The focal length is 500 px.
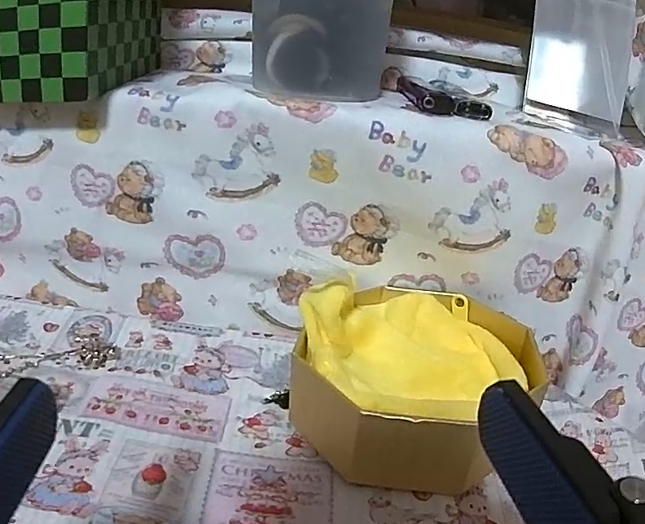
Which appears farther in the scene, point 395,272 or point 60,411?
point 395,272

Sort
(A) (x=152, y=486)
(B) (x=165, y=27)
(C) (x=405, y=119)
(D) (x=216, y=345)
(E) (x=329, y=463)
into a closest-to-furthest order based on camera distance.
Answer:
1. (A) (x=152, y=486)
2. (E) (x=329, y=463)
3. (C) (x=405, y=119)
4. (D) (x=216, y=345)
5. (B) (x=165, y=27)

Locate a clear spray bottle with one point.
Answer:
(579, 6)

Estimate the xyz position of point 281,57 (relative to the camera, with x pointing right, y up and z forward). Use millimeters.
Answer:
(-21, 112, 258)

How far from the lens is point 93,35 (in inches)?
8.43

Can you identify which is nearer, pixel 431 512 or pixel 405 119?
pixel 431 512

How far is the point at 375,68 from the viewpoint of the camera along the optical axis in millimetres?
273

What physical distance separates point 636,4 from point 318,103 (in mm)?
224

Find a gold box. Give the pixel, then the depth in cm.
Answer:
(404, 422), 18.6 cm

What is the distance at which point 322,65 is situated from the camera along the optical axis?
0.258 metres

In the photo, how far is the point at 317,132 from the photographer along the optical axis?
0.826 ft

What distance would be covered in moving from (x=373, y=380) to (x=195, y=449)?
93mm

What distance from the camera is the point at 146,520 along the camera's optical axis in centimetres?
17.4

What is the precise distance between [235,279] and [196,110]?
10.2 cm

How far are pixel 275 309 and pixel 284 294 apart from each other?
1.2 cm

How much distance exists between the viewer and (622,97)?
0.895 ft

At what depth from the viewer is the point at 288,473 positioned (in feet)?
0.691

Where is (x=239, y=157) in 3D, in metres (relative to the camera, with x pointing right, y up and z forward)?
(-0.045, 0.056, 0.262)

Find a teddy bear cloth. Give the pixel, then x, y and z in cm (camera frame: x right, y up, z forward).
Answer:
(274, 194), at (-2.6, 3.7, 27.2)

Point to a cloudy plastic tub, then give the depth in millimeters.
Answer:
(322, 6), 242 millimeters

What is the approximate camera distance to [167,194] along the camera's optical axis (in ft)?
0.876
